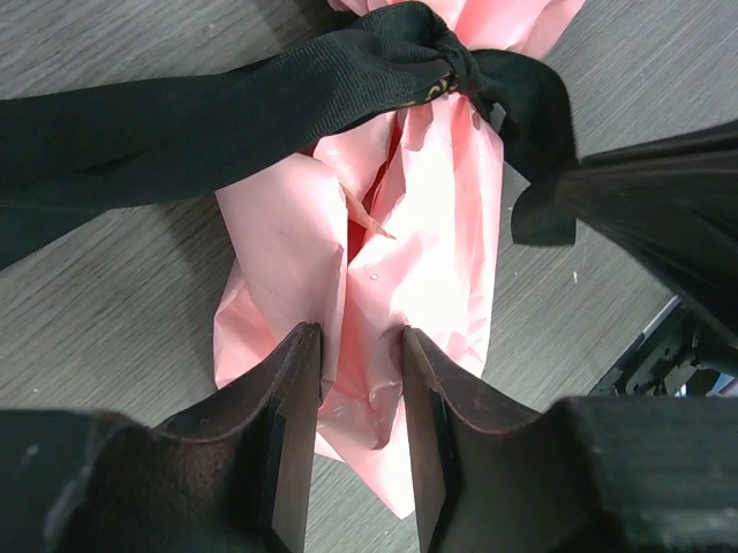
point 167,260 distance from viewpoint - 17 cm
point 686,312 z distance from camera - 35 cm
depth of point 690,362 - 36 cm
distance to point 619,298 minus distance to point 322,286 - 18 cm
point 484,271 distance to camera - 17 cm
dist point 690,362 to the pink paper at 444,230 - 33 cm
